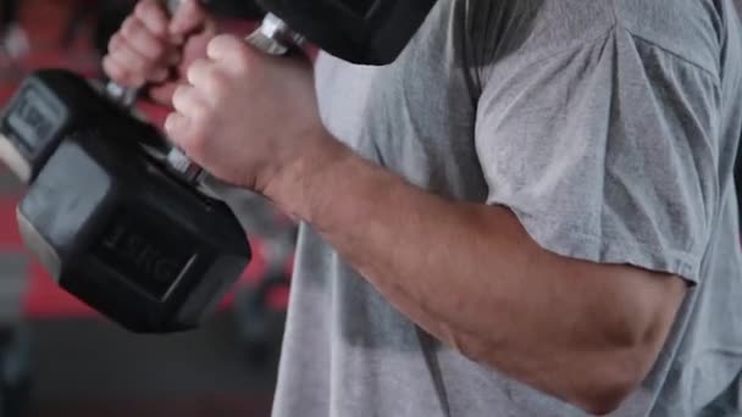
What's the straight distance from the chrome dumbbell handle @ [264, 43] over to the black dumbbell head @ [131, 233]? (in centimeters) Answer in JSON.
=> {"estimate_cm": 15.9}
